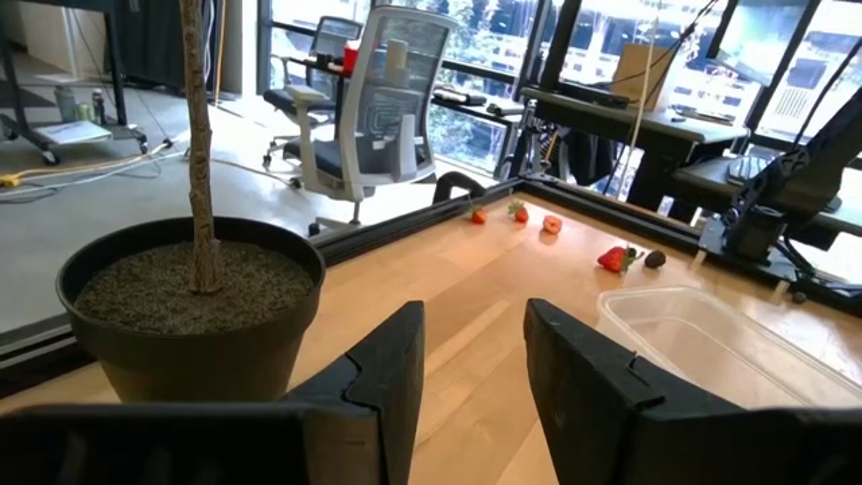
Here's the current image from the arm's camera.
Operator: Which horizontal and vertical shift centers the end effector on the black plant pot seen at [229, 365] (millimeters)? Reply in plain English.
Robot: 108 mm left and 68 mm down in the tool frame.
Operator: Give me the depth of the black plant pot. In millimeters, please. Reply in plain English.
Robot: 206 mm or so.
